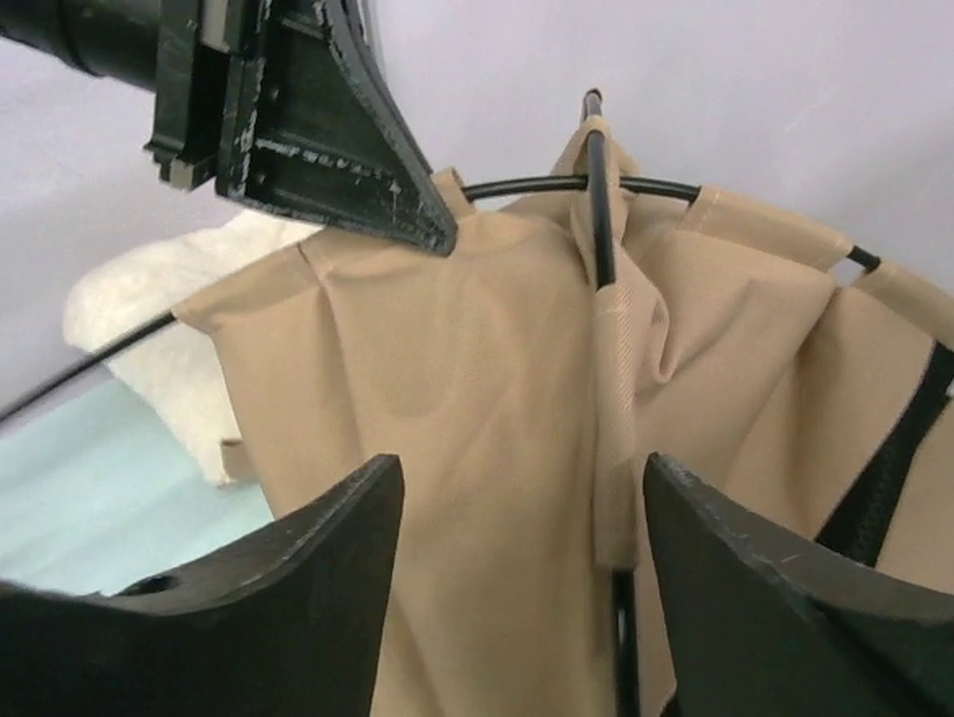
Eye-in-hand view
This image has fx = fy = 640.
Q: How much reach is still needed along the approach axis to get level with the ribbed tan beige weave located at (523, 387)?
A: 2.4 in
